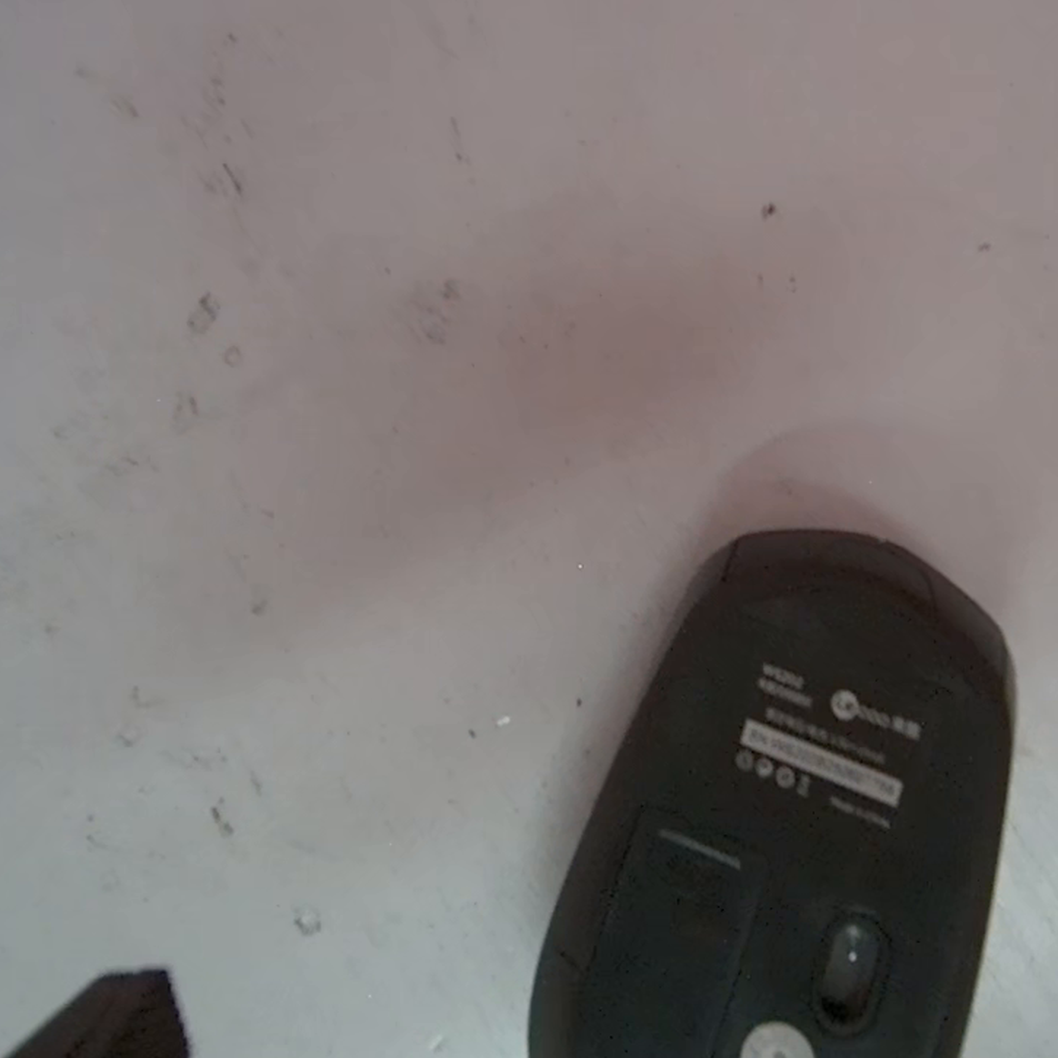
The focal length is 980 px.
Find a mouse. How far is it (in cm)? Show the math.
Position in the image: (772, 905)
Edge pixels: (582, 831), (983, 958)
Apparent size = √((983 - 582)² + (958 - 831)²) = 421 px
True size ≈ 5.9 cm
Distance = focal length × true size / apparent size = 980 × 5.9 / 421 = 13.7 cm
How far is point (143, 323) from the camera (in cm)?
16.7
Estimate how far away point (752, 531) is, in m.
0.167
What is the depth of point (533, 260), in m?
0.167
